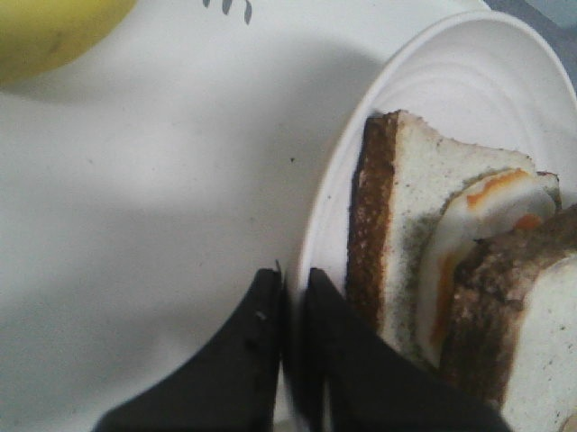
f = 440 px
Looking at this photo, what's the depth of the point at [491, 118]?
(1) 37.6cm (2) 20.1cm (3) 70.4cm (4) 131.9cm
2
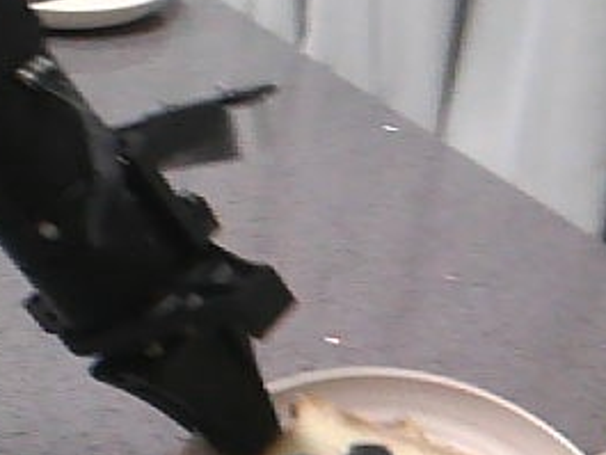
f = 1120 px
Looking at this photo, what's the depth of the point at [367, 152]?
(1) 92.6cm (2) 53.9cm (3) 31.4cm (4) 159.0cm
1
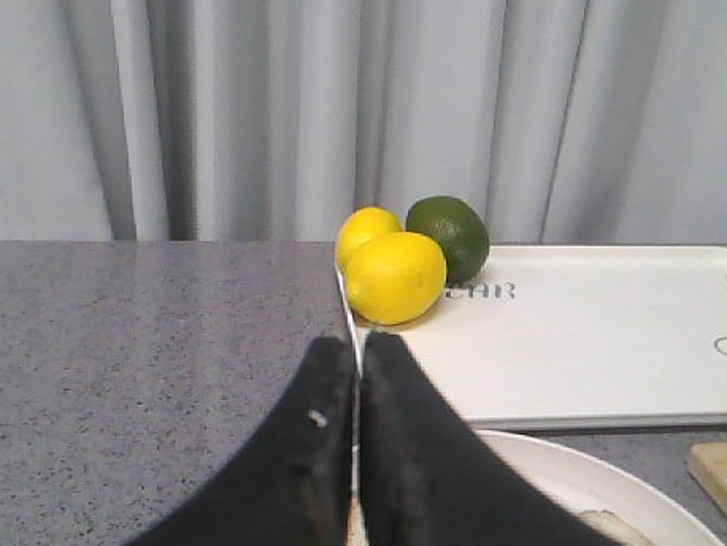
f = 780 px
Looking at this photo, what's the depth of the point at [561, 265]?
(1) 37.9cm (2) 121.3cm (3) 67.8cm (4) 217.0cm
3
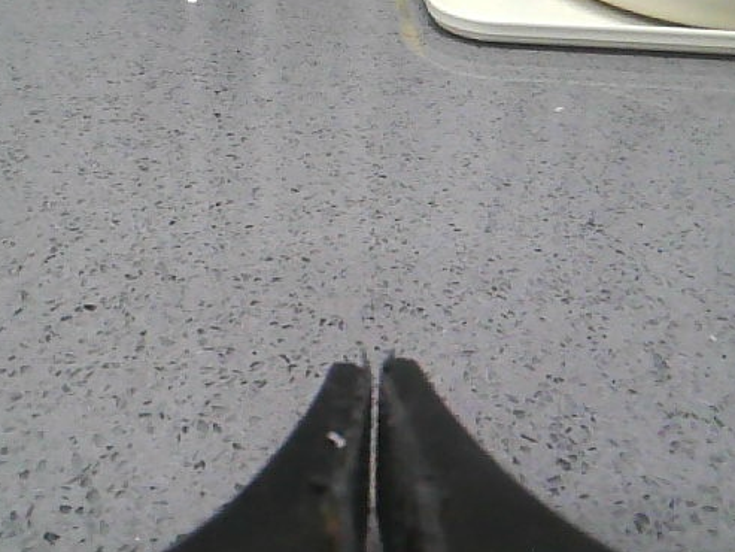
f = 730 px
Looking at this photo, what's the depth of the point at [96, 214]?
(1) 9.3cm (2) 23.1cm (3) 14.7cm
2
